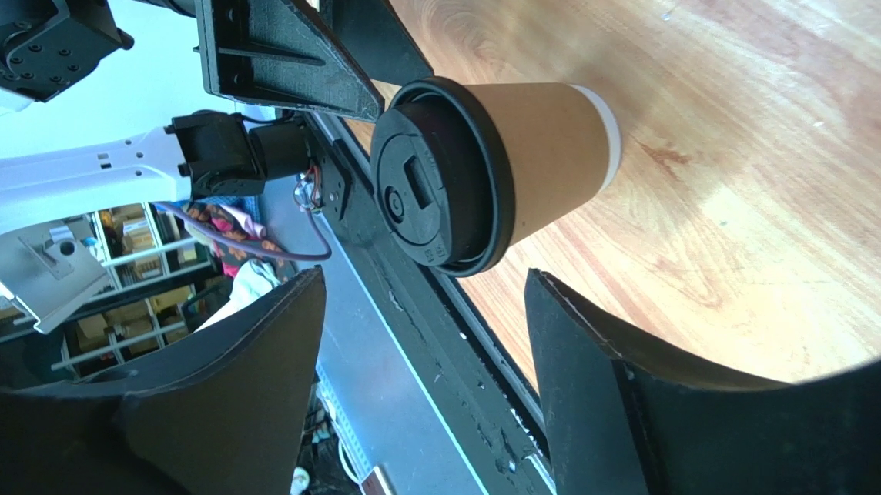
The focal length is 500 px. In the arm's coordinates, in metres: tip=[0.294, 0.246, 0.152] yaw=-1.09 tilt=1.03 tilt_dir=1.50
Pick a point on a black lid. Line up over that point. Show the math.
Black lid: pixel (440, 168)
Going straight down, the gripper lands at: (680, 184)
Offset right in the picture ≈ -0.037 m
Offset up in the picture ≈ 0.019 m
Picture right, in the arm's axes = (cos(yaw), sin(yaw)) = (cos(-1.09), sin(-1.09)) = (0.462, -0.887)
Picture up, in the arm's axes = (-sin(yaw), cos(yaw)) = (0.887, 0.462)
Move = offset right * picture right + offset up * picture up = -0.037 * (0.462, -0.887) + 0.019 * (0.887, 0.462) = (0.000, 0.042) m
Goal = tip + move = (0.294, 0.246) + (0.000, 0.042) = (0.294, 0.288) m
Distance to move = sqrt(0.000^2 + 0.042^2) = 0.042 m
Lined up to begin with (within 0.02 m)? 0.042 >= 0.02, so no
